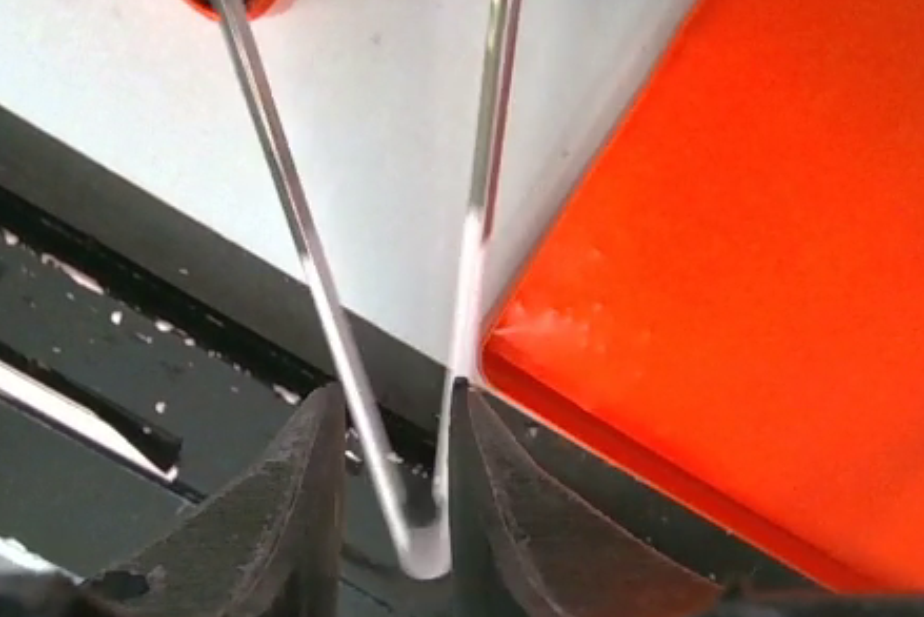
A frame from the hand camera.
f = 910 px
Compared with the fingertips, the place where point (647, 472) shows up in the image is lower.
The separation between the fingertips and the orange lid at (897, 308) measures 25.2cm.
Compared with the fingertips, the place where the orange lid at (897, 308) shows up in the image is higher.
